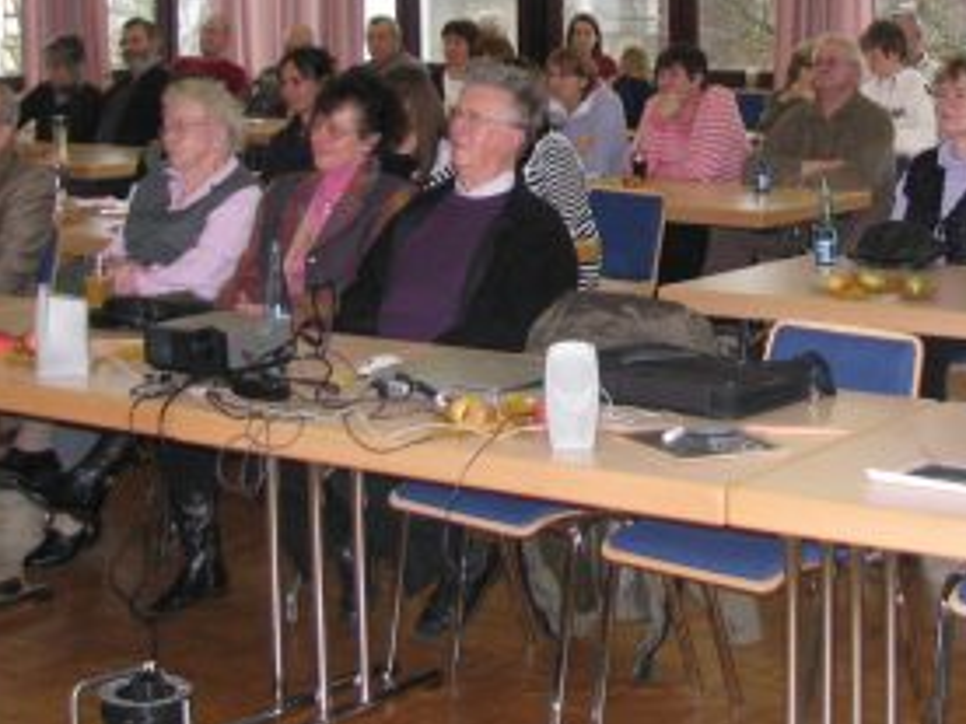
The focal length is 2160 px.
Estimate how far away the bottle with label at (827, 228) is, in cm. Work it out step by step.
Opposite edges: (826, 177), (826, 269)
True size: about 25.6 cm
Apparent size = 269 - 177 = 92 px
Depth = focal length * true size / apparent size = 2160 * 25.6 / 92 = 601.0 cm
